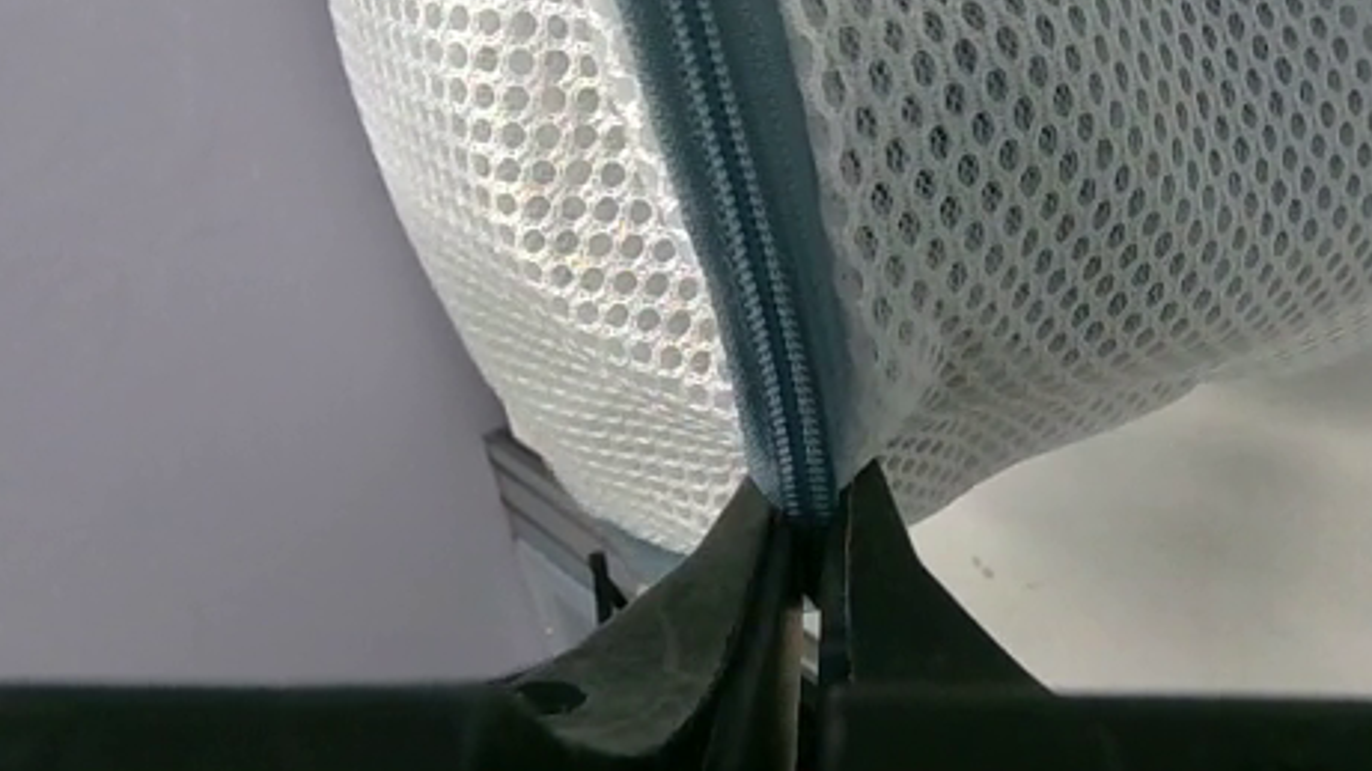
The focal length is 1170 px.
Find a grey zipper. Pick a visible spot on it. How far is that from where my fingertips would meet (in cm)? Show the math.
Where the fingertips would meet: pixel (821, 479), depth ≈ 14.9 cm
Grey zipper: pixel (677, 16), depth ≈ 10.1 cm
Forward = object depth − fingertip depth = 10.1 − 14.9 = -4.8 cm
Right of the fingertips ≈ -1.1 cm
Down from the fingertips ≈ -4.6 cm
Distance = √(forward² + right² + down²) = √((-4.8)² + (-1.1)² + (-4.6)²) = 6.7 cm
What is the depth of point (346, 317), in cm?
64.4
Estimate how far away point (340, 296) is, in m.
0.64
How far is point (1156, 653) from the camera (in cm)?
32.4
